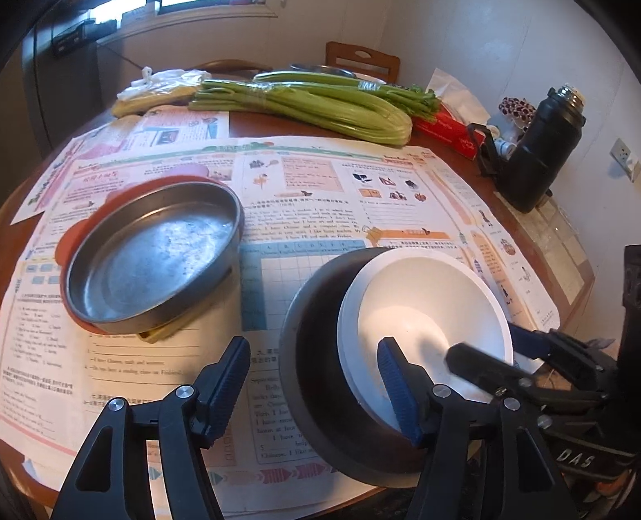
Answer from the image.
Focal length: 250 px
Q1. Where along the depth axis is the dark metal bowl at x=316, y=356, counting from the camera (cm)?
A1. 11.5 centimetres

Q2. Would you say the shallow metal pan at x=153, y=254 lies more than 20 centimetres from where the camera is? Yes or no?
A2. no

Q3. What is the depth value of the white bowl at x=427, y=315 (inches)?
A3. 6.2 inches

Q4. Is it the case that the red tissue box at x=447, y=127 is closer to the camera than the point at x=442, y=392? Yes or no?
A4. no

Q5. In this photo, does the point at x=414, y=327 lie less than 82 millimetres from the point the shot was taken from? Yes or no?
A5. no

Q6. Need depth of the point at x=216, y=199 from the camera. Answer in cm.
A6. 18.0 centimetres

